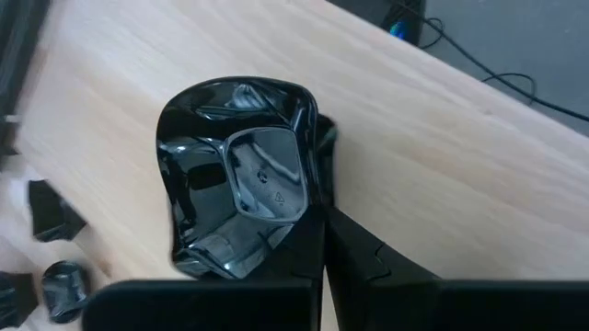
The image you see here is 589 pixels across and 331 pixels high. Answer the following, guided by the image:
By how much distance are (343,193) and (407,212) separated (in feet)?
0.10

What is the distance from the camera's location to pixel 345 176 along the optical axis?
5.89 inches

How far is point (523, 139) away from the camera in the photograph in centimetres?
12.4

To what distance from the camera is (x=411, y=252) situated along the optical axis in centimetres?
14.0

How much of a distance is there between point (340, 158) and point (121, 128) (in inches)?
5.85

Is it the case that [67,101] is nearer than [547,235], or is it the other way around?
[547,235]

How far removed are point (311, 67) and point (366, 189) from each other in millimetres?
68

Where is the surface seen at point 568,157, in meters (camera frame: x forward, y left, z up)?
(0.119, -0.109, 0.004)

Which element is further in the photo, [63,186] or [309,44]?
[63,186]

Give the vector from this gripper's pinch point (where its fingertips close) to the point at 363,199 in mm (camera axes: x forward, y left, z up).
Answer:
(38, -23, 3)

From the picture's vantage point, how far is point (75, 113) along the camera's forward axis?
0.22m

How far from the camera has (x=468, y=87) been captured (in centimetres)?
13.0

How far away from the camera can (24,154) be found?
23.9 cm

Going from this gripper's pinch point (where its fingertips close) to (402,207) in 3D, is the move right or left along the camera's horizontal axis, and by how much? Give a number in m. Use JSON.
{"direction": "right", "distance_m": 0.040}

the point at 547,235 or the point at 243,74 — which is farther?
the point at 243,74

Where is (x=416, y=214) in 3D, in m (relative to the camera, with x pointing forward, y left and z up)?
(0.139, -0.056, -0.022)

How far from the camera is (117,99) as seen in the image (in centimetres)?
20.1

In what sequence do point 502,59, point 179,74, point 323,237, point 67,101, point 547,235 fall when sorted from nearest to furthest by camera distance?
point 323,237 → point 547,235 → point 179,74 → point 67,101 → point 502,59

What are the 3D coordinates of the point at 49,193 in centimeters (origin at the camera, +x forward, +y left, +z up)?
(41.1, 33.8, -3.6)

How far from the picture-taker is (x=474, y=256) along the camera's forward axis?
0.428ft

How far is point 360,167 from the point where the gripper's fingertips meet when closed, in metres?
0.05

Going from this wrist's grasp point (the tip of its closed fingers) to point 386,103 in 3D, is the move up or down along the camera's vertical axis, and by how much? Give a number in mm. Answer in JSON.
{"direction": "up", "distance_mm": 49}

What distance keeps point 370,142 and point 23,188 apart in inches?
22.96

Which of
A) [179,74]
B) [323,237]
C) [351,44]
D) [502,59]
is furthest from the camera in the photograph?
[502,59]

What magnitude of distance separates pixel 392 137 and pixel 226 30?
10.9 centimetres

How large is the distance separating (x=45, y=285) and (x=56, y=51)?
0.38m

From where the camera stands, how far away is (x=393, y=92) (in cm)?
14.1
